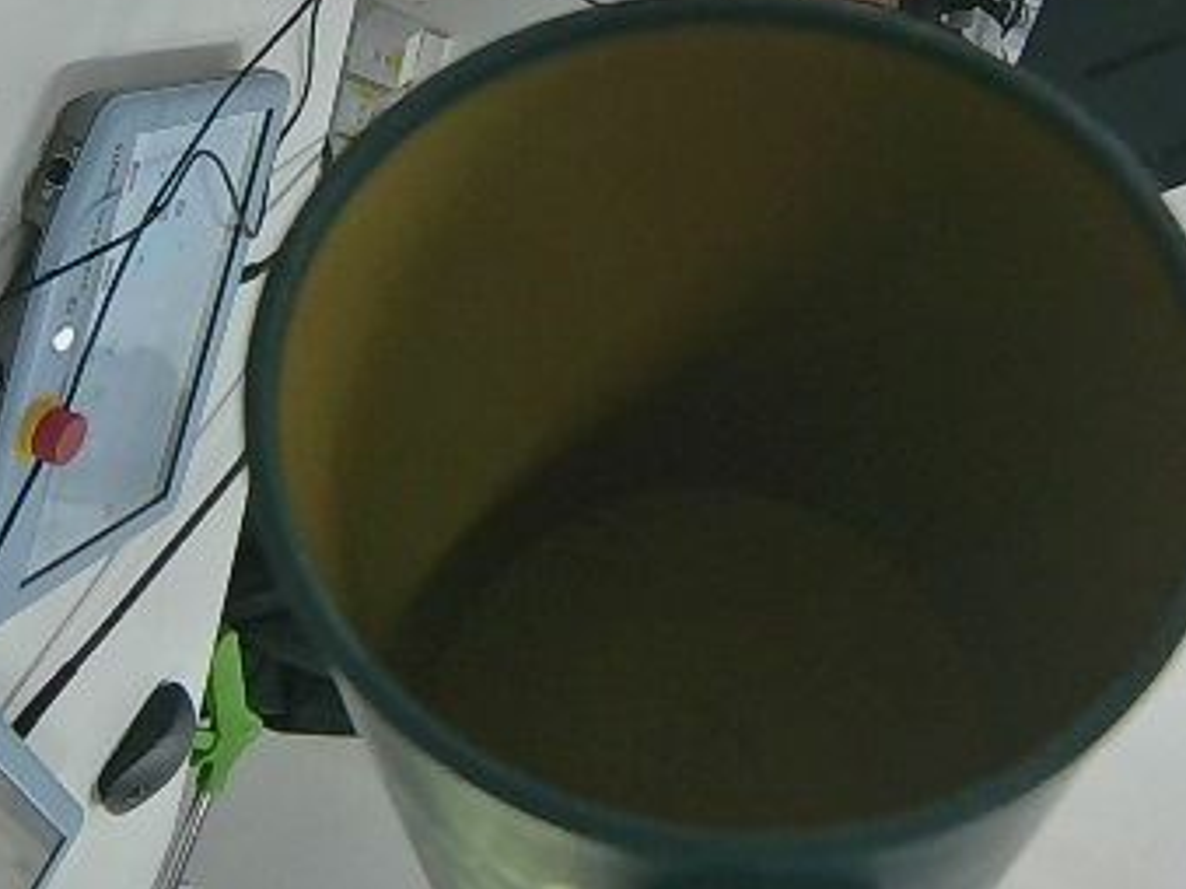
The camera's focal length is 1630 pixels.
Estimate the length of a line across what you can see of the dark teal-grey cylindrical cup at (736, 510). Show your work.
True size ≈ 6.7 cm
Edge pixels: (305, 214), (1084, 749)
Apparent size = √((1084 − 305)² + (749 − 214)²) = 945 px
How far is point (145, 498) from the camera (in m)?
1.004
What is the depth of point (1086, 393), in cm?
14.1
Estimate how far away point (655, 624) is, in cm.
18.3
